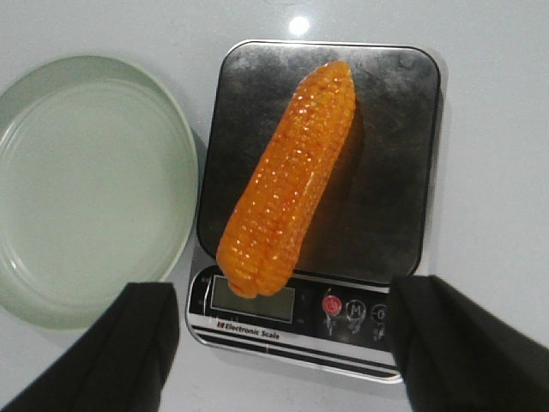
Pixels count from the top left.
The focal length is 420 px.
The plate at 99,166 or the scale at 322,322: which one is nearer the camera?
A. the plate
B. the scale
B
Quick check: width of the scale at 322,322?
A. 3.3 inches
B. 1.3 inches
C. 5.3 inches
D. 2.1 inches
C
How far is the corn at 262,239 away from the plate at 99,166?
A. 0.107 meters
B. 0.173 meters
B
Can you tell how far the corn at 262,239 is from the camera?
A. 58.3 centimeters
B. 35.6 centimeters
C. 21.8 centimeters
C
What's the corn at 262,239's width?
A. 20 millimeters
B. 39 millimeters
B
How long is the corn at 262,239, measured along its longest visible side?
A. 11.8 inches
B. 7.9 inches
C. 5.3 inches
C
